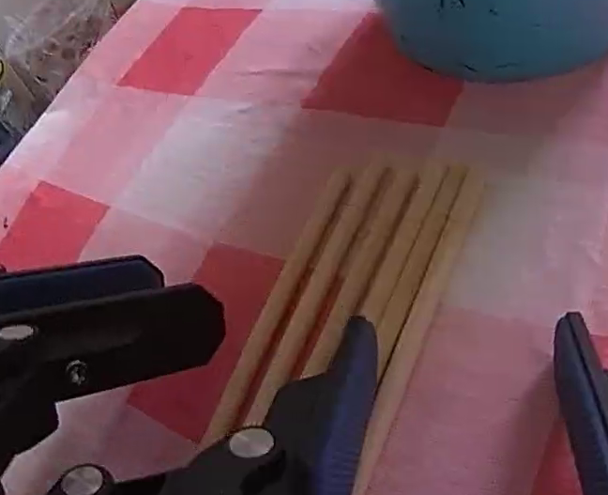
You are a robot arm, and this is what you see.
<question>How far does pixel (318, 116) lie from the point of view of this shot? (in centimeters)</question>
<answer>19.2 cm</answer>
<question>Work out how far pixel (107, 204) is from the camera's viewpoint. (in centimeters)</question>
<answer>20.9 cm</answer>
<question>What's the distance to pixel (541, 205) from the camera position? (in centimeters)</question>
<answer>14.1 cm</answer>
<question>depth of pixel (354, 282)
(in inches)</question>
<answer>5.9 in</answer>
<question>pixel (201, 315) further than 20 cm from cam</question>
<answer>No</answer>
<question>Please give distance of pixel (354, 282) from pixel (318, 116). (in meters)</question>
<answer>0.068 m</answer>
